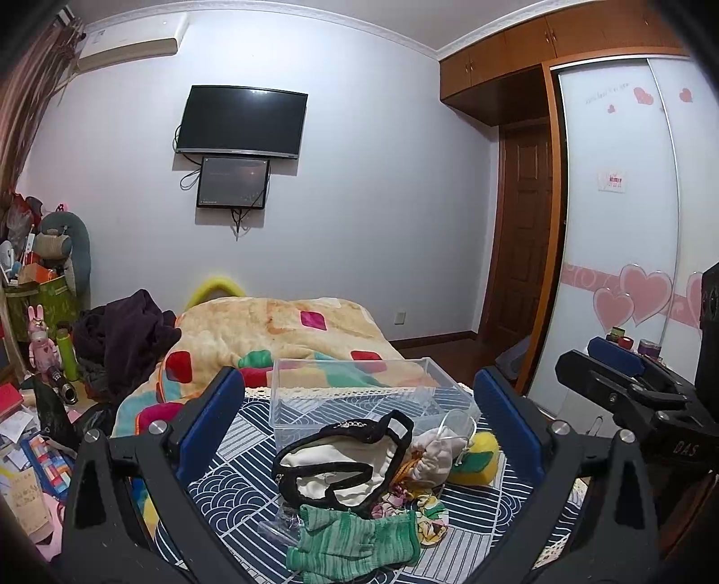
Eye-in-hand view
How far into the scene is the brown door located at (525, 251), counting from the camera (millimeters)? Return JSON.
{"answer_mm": 1899}
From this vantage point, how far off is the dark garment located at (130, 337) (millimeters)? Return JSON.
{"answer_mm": 543}
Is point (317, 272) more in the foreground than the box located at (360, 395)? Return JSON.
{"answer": false}
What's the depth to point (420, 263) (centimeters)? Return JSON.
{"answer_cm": 204.3}
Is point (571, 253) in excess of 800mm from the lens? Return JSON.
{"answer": true}
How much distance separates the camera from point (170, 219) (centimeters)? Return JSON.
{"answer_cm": 126.3}
